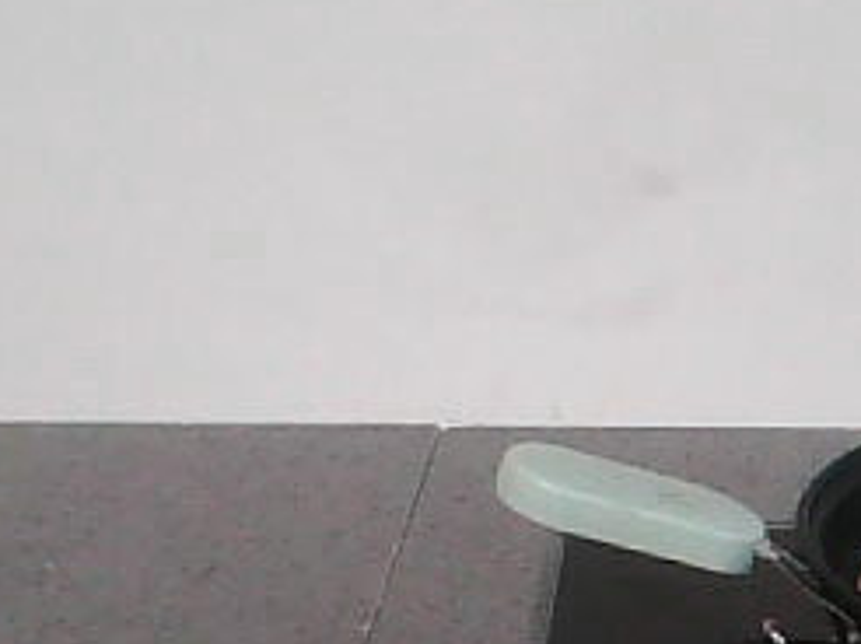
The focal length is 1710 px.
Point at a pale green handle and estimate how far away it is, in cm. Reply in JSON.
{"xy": [582, 495], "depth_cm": 38.4}
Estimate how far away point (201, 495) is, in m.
0.670
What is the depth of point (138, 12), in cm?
64.4
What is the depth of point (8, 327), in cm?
71.2
